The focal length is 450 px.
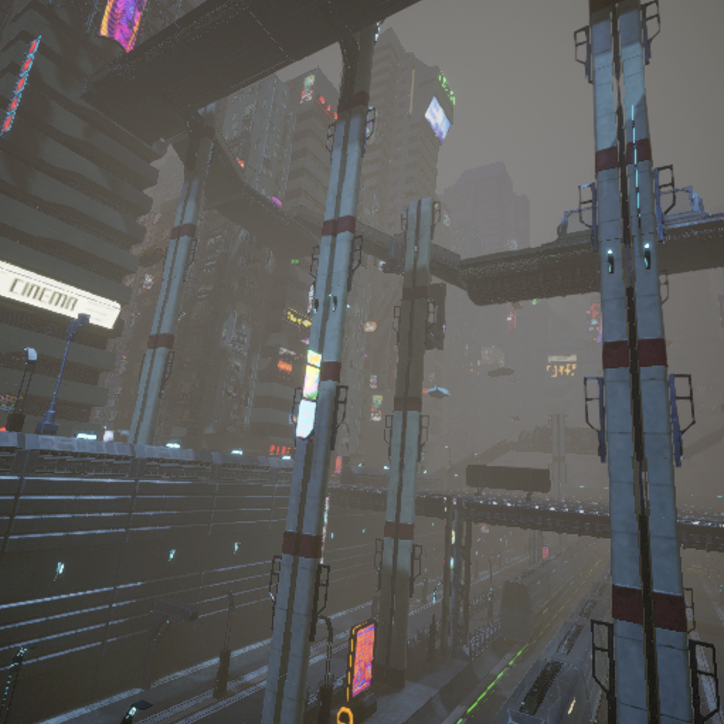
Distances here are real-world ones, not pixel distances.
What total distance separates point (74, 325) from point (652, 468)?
30.4 m

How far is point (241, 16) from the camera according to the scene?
2975 cm

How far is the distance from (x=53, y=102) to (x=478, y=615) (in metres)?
59.6

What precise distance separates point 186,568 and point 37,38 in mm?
39482

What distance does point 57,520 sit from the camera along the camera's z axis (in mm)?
25239

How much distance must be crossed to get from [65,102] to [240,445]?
114ft

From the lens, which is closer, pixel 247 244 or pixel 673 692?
pixel 673 692

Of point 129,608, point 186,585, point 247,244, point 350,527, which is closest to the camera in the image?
point 129,608

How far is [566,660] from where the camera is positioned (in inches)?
1031

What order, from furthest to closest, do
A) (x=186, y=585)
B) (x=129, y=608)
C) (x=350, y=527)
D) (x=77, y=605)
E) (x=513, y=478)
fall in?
(x=350, y=527) → (x=513, y=478) → (x=186, y=585) → (x=129, y=608) → (x=77, y=605)

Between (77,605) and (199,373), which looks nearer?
(77,605)

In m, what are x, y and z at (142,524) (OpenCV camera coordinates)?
(-13.39, 10.04, 29.00)

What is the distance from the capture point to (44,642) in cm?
2446

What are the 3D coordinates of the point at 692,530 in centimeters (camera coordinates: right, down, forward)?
(2182, 1113, 2839)

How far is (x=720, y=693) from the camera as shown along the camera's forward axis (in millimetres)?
30780

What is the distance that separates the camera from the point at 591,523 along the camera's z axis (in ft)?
104

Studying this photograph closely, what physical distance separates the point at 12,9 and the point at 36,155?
13.9 metres

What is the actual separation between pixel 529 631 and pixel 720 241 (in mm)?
34279

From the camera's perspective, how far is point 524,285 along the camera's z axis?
1335 inches

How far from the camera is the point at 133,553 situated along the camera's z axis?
1130 inches

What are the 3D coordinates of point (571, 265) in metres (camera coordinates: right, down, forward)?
(15.38, -7.02, 32.04)

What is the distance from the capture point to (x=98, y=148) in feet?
131

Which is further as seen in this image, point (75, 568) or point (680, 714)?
point (75, 568)
